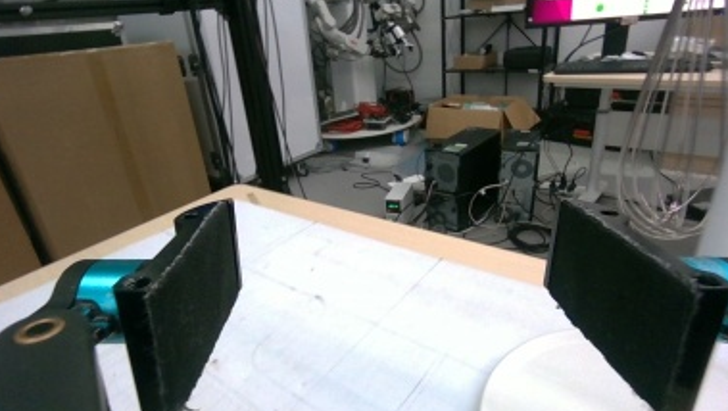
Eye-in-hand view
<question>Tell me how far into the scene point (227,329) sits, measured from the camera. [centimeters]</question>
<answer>About 39.9 cm</answer>
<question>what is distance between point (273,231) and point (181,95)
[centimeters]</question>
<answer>About 164.5 cm</answer>
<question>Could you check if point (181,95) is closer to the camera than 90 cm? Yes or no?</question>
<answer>No</answer>
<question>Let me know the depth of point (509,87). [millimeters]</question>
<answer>About 3093 mm</answer>
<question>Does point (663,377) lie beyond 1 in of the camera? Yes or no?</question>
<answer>Yes</answer>
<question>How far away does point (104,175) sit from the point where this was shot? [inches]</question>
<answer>About 68.8 in</answer>
